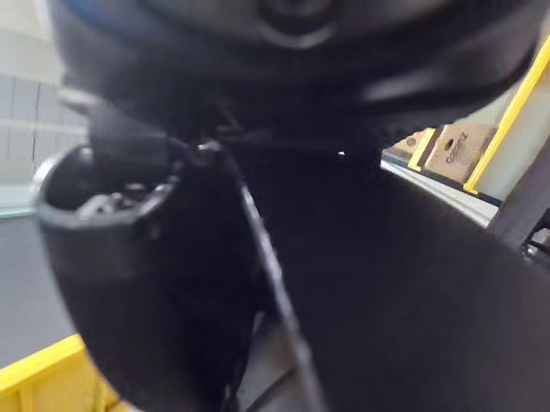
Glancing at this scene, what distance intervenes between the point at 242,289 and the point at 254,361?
20mm

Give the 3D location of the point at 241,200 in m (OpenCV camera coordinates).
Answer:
(-0.010, -0.003, 0.068)

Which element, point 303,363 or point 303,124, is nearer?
point 303,363

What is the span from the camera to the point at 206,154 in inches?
2.50

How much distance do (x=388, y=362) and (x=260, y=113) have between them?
57 millimetres

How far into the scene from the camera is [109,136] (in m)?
0.060

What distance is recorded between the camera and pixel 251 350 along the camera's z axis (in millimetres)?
71

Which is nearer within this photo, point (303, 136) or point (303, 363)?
point (303, 363)

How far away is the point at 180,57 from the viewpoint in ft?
0.179

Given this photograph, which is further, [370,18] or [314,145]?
[314,145]

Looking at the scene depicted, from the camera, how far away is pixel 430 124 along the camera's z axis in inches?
2.60

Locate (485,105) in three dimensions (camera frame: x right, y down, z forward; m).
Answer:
(0.051, -0.027, 0.064)

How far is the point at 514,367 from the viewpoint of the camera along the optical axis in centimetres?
4.3

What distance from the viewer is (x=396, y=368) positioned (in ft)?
0.135

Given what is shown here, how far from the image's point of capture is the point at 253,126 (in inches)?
2.59

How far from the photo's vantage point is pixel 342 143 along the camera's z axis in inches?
2.76

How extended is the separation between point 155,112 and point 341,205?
0.160 feet

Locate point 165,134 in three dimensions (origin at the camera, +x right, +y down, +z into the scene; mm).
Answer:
(-27, -18, 60)

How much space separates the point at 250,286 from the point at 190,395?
0.098 ft

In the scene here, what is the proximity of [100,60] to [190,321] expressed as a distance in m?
0.061
